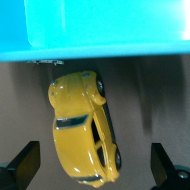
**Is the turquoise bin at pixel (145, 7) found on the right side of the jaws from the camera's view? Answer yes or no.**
yes

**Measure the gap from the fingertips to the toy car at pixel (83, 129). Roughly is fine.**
That's about 30 millimetres.

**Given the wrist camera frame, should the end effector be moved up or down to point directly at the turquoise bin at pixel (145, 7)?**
It has to go up to point at the turquoise bin at pixel (145, 7).

